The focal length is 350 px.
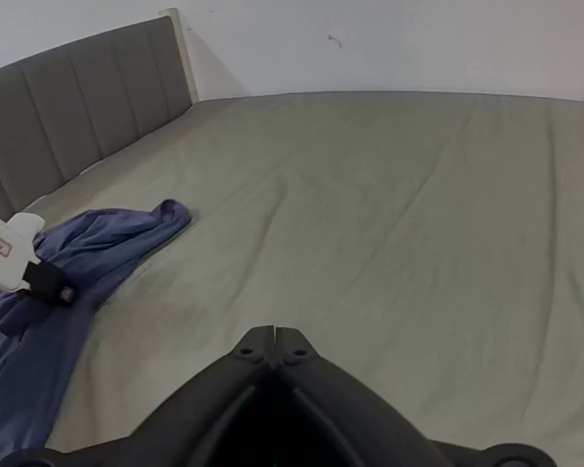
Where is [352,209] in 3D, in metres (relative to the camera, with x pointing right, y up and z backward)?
(0.090, 0.035, -0.519)

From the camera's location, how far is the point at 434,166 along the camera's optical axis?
58.8 centimetres

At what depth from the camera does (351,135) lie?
2.475 feet

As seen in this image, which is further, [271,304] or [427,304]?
[271,304]

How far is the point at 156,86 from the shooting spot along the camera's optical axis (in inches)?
41.82

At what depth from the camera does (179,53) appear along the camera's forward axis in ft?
3.738

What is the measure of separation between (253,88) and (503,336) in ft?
3.762

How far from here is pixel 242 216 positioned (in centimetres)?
55.0

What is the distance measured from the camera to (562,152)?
553mm

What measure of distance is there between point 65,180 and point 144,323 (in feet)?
2.161

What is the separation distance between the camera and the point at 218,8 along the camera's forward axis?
3.396 feet

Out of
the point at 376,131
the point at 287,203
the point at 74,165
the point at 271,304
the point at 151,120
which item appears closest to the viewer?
the point at 271,304

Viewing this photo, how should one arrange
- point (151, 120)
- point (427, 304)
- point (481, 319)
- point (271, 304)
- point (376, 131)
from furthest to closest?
point (151, 120)
point (376, 131)
point (271, 304)
point (427, 304)
point (481, 319)

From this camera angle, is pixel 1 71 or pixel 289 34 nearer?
pixel 1 71

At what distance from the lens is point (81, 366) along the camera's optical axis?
34.2cm

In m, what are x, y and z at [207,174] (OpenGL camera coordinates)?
(-0.174, 0.120, -0.696)

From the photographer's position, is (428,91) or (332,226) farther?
(428,91)

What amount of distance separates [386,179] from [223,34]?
0.901m

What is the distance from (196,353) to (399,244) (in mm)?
278

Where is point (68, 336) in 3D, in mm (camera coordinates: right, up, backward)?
(-275, -138, -371)

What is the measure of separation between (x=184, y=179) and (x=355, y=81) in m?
0.668

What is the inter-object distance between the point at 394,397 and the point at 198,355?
7.77 inches

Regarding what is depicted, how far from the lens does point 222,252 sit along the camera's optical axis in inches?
19.02
